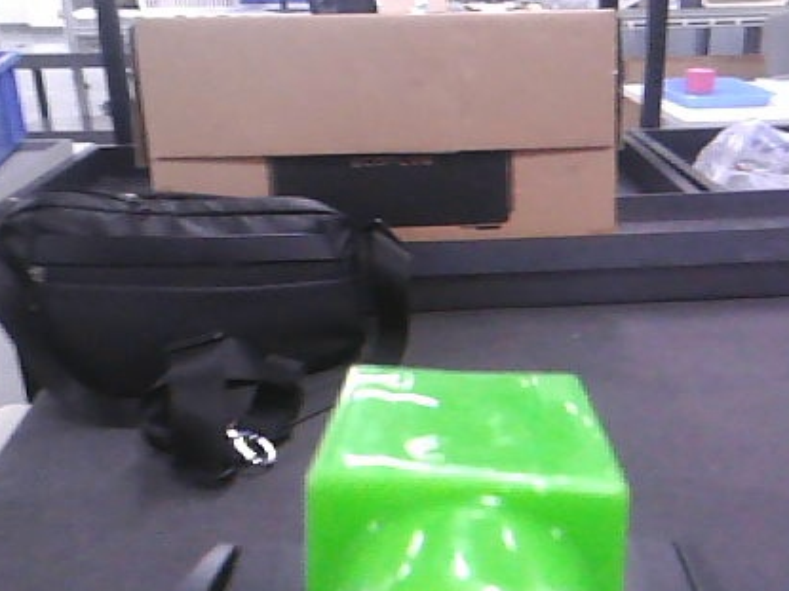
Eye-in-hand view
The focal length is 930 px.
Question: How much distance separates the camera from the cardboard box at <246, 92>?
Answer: 87.3 cm

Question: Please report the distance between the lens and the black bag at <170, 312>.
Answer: 76.1 cm

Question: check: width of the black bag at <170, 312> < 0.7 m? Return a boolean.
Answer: True

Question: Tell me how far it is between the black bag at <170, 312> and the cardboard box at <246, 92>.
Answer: 24.0 cm

